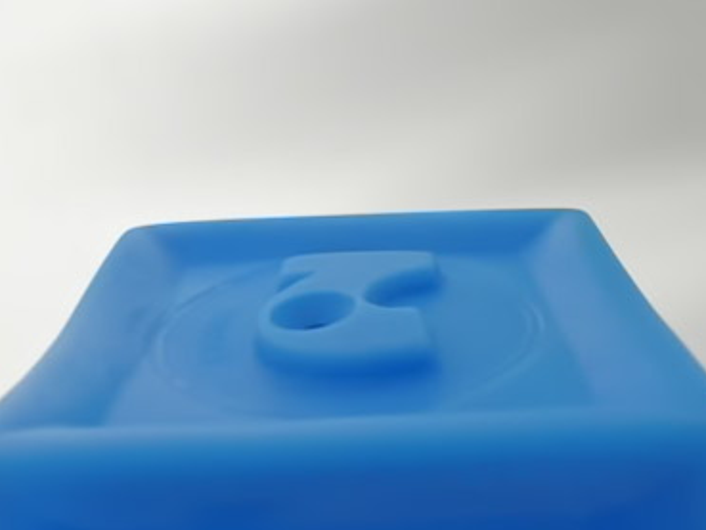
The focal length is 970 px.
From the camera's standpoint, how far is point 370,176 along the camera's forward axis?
0.26 meters

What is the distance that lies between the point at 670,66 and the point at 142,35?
0.447 feet

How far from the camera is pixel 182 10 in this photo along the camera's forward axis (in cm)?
24.8

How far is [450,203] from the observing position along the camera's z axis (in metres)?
0.26

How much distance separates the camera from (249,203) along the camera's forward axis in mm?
264

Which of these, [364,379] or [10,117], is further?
[10,117]

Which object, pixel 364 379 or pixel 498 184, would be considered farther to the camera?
pixel 498 184

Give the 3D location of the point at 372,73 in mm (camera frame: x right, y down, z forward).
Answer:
(5, -50, 251)

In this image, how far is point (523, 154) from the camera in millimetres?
256

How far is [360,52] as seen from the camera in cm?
24.9

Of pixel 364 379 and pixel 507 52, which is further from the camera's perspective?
pixel 507 52

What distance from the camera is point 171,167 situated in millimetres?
261

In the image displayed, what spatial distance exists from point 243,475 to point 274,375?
1.4 cm

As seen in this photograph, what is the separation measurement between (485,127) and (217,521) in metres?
0.20

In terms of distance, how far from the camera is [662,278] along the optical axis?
0.872ft

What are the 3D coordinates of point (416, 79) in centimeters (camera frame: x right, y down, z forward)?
(1.6, -4.8, 25.1)

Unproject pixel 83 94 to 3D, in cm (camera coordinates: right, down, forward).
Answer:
(-7.1, -4.5, 25.6)

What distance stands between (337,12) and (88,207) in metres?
0.09

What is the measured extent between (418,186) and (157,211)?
0.07 m

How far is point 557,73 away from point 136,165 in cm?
11.4

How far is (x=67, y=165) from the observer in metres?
0.26
